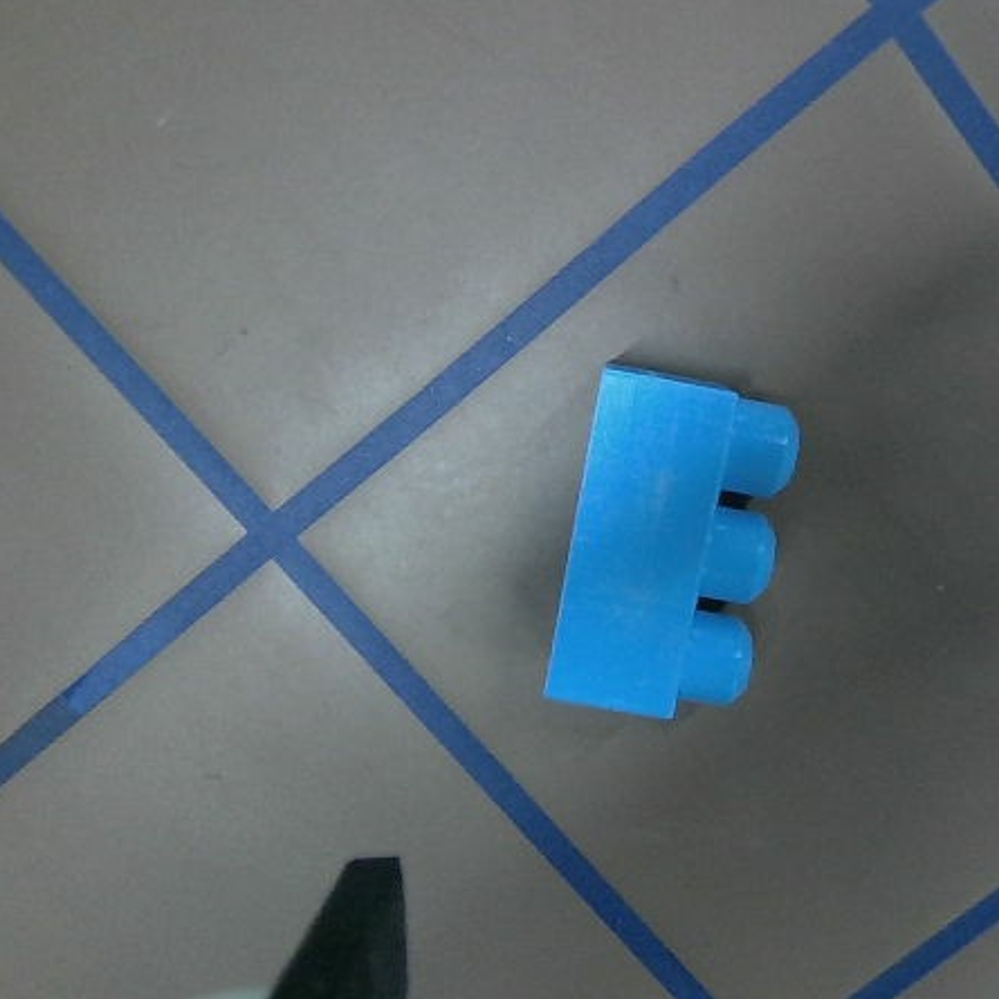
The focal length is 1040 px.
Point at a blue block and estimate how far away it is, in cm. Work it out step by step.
Location: (679, 441)
Edges: (639, 713), (705, 385)
Size in the image = sqrt((705 - 639)**2 + (713 - 385)**2) = 335 px
True size ~ 9.4 cm
Distance = focal length * true size / size in the image = 1040 * 9.4 / 335 = 29.2 cm
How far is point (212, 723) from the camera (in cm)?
32.5
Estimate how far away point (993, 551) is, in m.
0.319
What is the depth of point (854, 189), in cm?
30.0
